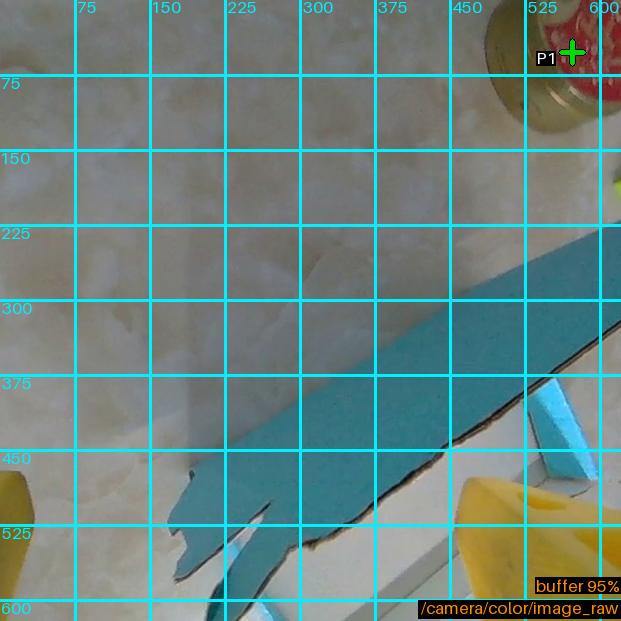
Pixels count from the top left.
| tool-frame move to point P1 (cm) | right 19, then up 8, then forward 25 |
